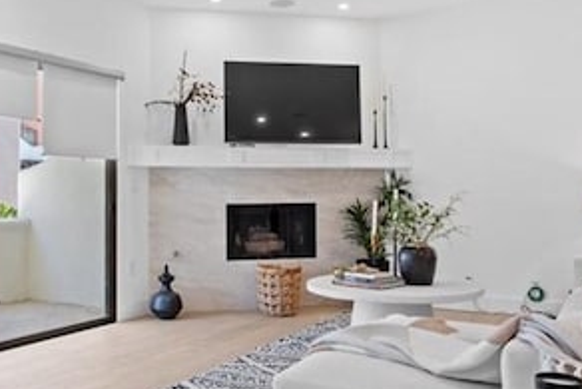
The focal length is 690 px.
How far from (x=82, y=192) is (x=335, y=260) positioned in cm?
244

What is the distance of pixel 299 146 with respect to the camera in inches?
249

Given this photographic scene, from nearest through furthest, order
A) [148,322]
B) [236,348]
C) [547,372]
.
[547,372] → [236,348] → [148,322]

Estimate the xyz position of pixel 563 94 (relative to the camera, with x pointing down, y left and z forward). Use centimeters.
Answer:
(-85, -227, 601)

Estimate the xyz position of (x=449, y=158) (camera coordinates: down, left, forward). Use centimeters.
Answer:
(-35, -144, 653)

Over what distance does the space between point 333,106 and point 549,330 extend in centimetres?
450

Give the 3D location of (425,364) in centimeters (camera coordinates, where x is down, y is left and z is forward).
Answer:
(60, -47, 257)

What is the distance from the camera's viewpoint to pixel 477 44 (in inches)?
251

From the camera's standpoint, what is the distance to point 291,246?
6.55m

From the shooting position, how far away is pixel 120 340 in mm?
4902

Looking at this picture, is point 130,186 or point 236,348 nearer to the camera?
point 236,348

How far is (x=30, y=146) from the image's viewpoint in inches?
194

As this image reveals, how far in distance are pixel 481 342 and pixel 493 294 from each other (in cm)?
391

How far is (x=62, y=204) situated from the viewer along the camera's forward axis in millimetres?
5585

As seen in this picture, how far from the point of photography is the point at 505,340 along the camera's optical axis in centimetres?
235

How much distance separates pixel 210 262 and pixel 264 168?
98cm

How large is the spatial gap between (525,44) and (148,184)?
351 centimetres

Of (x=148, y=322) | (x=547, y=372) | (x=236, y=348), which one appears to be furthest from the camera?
(x=148, y=322)

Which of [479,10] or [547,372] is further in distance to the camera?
[479,10]

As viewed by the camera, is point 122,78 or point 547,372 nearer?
point 547,372

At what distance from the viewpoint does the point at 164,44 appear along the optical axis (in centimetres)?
604

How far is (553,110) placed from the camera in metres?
6.05

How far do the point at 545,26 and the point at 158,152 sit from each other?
11.4 ft
